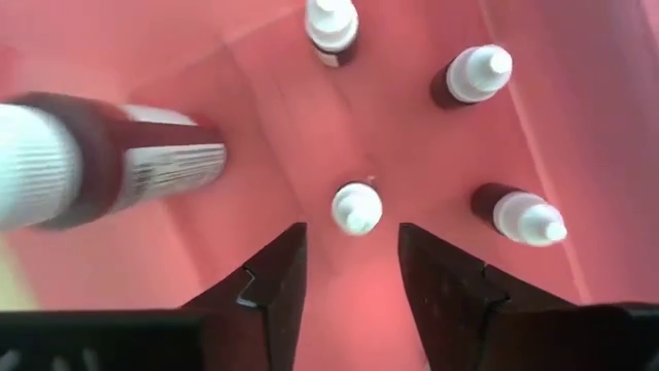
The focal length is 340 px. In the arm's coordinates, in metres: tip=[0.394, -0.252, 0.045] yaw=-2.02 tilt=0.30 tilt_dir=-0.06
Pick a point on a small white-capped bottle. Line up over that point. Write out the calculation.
Small white-capped bottle: at (356, 207)
Spot straight below the gripper: (360, 237)
Offset right in the image ≈ -0.002 m
Offset up in the image ≈ 0.010 m
Image right, in the arm's axes = (cos(yaw), sin(yaw)) = (cos(-2.02), sin(-2.02)) = (-0.434, -0.901)
Image up, in the arm's axes = (-sin(yaw), cos(yaw)) = (0.901, -0.434)
Move = offset right × image right + offset up × image up = -0.002 × (-0.434, -0.901) + 0.010 × (0.901, -0.434) = (0.010, -0.003) m
New position = tip + move = (0.394, -0.252) + (0.010, -0.003) = (0.404, -0.255) m
Length of the move = √(0.010² + (-0.003)²) = 0.010 m
Lined up before moving (within 0.02 m)? 0.010 < 0.02, so yes
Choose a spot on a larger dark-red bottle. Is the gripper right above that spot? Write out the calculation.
Larger dark-red bottle: at (113, 169)
Spot straight below the gripper: (360, 237)
Offset right in the image ≈ -0.063 m
Offset up in the image ≈ 0.024 m
Image right, in the arm's axes = (cos(yaw), sin(yaw)) = (cos(-2.02), sin(-2.02)) = (-0.434, -0.901)
Image up, in the arm's axes = (-sin(yaw), cos(yaw)) = (0.901, -0.434)
Move = offset right × image right + offset up × image up = -0.063 × (-0.434, -0.901) + 0.024 × (0.901, -0.434) = (0.049, 0.046) m
New position = tip + move = (0.394, -0.252) + (0.049, 0.046) = (0.443, -0.206) m
Length of the move = √(0.049² + 0.046²) = 0.067 m
Lined up (within 0.02 m)? 0.067 ≥ 0.02, so no
